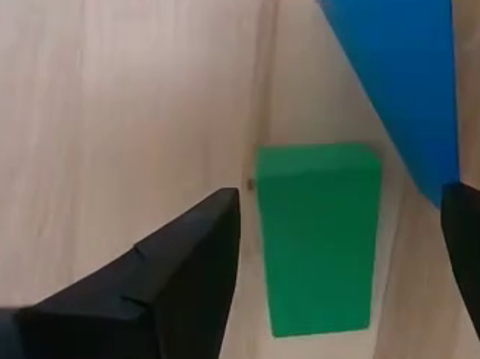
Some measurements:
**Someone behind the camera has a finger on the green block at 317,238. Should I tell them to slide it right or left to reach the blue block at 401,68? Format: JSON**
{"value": "right"}

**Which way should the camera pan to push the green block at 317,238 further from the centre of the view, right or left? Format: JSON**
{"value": "left"}

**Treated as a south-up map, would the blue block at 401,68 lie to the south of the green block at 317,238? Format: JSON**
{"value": "yes"}

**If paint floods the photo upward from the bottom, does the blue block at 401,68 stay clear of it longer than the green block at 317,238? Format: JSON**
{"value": "yes"}

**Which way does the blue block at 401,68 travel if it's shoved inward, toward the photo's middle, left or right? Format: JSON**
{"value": "left"}

